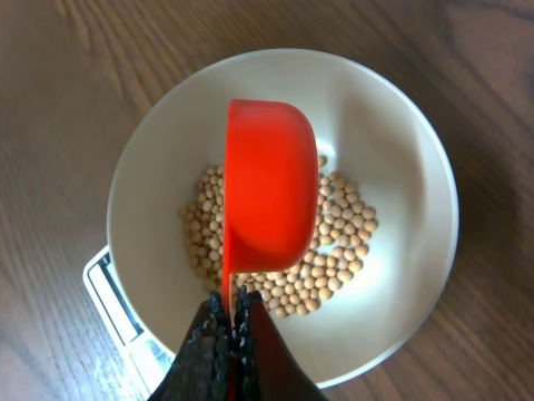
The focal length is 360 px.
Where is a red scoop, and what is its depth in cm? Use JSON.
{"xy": [270, 191], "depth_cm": 10.1}
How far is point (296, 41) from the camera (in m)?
0.306
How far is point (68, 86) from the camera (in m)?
0.364
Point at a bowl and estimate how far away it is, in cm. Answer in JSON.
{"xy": [403, 145], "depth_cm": 17.6}
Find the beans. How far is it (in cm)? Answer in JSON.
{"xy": [336, 251], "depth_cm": 21.5}
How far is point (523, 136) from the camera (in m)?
0.241
